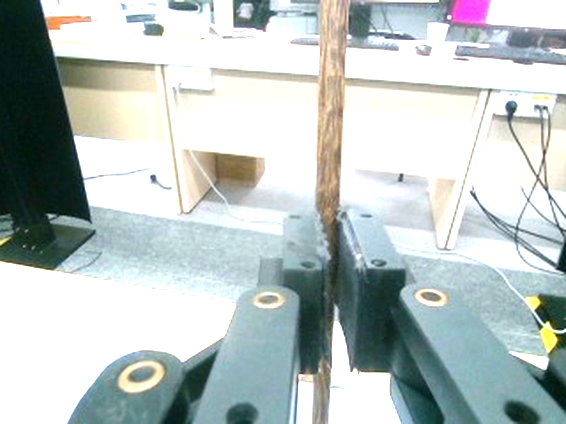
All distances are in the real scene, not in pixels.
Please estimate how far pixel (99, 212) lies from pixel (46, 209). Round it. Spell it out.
One foot
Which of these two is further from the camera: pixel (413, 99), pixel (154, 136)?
Pixel (154, 136)
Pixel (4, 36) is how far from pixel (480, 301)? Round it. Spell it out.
Six feet
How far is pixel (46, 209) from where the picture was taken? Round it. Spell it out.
Five feet
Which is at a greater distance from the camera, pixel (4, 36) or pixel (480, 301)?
Pixel (480, 301)
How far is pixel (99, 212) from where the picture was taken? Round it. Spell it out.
Six feet
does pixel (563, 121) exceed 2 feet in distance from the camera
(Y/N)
Y
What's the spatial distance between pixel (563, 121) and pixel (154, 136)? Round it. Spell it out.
Five feet
